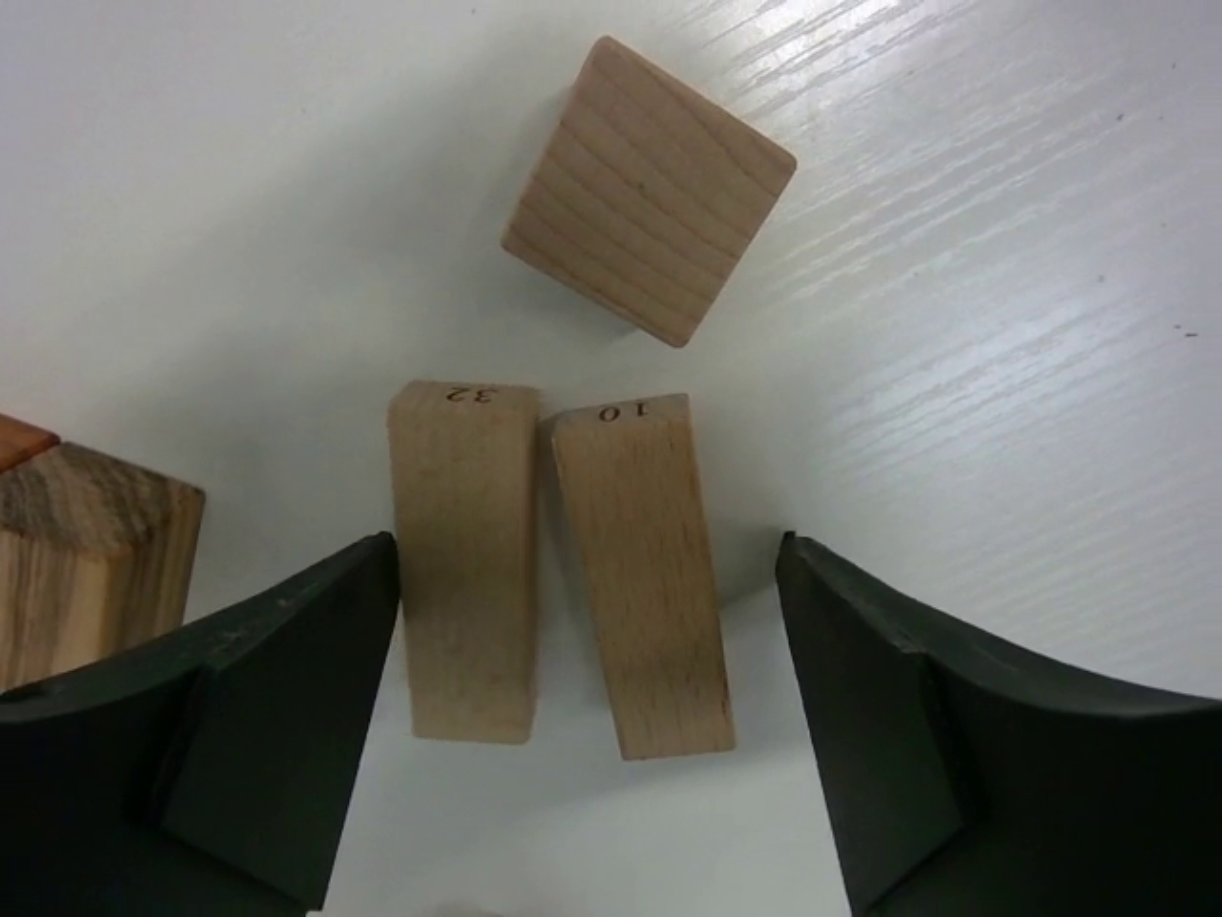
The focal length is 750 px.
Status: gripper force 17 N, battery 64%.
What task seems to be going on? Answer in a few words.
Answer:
Picking up wooden blocks
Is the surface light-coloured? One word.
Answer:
Yes
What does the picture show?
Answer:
A dark two-fingered gripper is over a pale surface, with two numbered wooden blocks between its fingers and other pieces of wood nearby.
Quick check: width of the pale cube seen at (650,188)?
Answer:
around 1.2 inches
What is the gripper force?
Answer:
The gripper force is 17 N.
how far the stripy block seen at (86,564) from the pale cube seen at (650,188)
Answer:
around 4.4 inches
